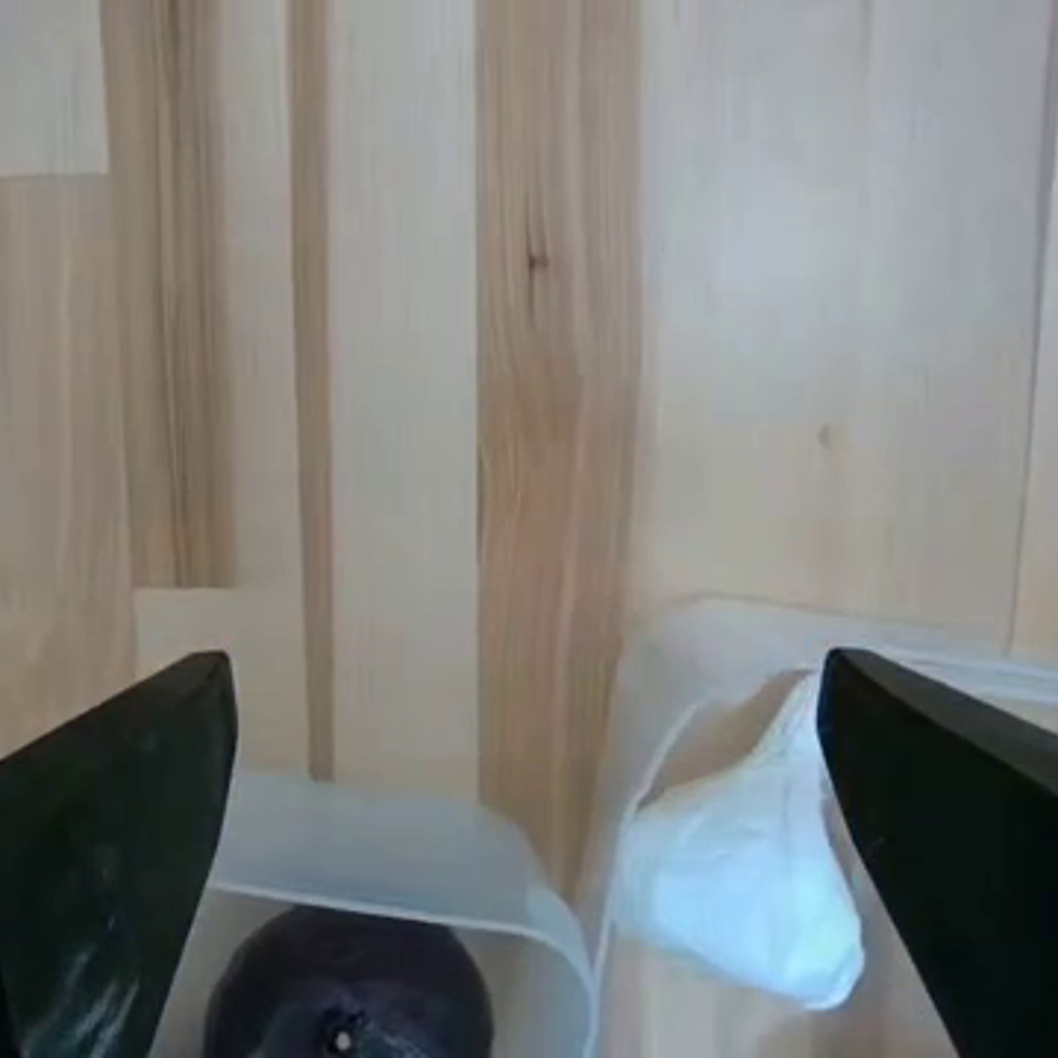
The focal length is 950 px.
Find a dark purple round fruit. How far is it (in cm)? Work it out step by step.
Location: (348, 985)
Edges: (221, 983), (483, 983)
Apparent size = 483 - 221 = 262 px
Physical size ≈ 6.1 cm
Distance = focal length × physical size / apparent size = 950 × 6.1 / 262 = 22.1 cm
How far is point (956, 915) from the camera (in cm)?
8.3
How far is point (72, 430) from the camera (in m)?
0.24
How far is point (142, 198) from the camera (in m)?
0.23
